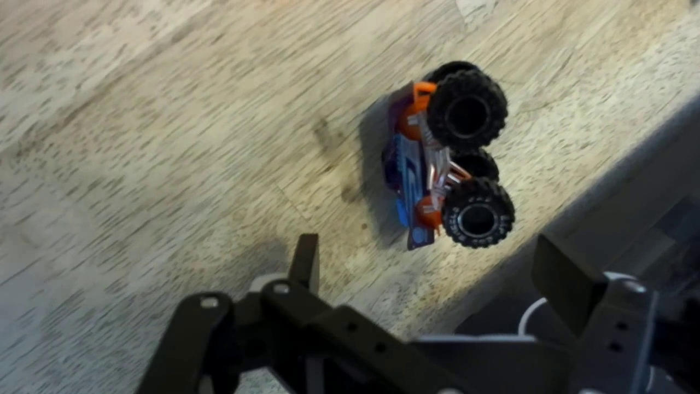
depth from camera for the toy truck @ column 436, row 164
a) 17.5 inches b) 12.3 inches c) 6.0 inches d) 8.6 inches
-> c) 6.0 inches
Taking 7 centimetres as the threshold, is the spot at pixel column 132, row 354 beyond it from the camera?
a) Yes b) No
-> a) Yes
